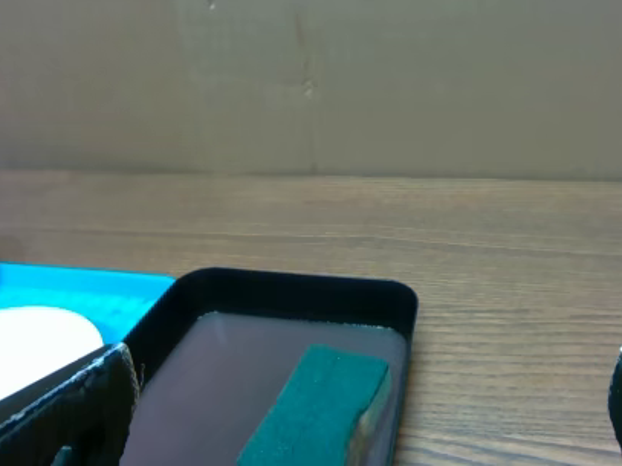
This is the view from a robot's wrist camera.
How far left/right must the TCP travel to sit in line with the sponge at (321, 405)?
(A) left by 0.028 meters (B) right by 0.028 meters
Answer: A
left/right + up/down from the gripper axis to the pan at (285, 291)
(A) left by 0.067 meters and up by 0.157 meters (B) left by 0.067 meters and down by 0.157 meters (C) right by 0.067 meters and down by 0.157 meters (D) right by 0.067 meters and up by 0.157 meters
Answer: B
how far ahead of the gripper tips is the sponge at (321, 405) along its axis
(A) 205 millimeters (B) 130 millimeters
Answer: B
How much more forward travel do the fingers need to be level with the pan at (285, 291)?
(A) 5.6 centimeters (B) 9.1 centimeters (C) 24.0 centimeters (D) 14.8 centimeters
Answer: C
